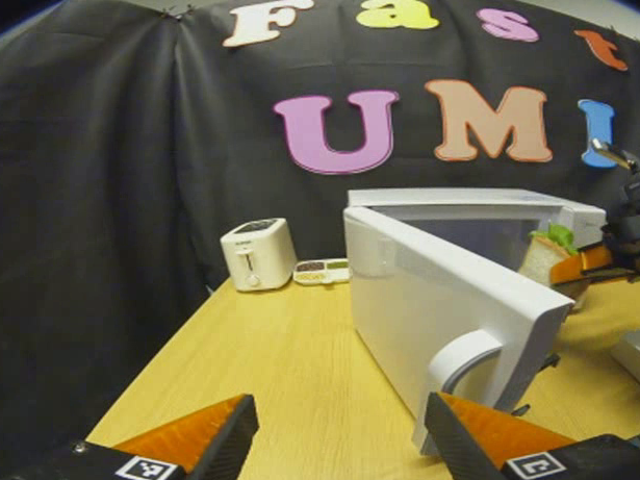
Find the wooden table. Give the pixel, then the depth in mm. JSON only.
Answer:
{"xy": [283, 389], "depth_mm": 383}

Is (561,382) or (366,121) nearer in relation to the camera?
(561,382)

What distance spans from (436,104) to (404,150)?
165 millimetres

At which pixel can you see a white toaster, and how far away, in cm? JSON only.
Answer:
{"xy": [258, 254], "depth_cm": 67.5}

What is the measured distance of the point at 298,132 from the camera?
808 mm

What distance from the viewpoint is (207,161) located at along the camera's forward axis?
838mm

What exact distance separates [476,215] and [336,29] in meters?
0.662

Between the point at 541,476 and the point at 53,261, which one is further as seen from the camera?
the point at 53,261

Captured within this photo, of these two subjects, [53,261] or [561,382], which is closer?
[561,382]

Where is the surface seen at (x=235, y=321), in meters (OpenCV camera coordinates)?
(-0.163, 0.172, 0.601)

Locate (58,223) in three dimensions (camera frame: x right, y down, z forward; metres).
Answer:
(-0.509, -0.058, 0.503)

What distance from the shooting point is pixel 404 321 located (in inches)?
11.95

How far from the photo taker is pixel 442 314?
0.229m

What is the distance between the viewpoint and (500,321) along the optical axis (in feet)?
0.539

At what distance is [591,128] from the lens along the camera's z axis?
0.678 m

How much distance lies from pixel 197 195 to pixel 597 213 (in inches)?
35.30

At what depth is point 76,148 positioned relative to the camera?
54.0 cm

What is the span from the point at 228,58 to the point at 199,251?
62.1 cm

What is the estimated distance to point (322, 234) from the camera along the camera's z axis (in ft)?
2.918
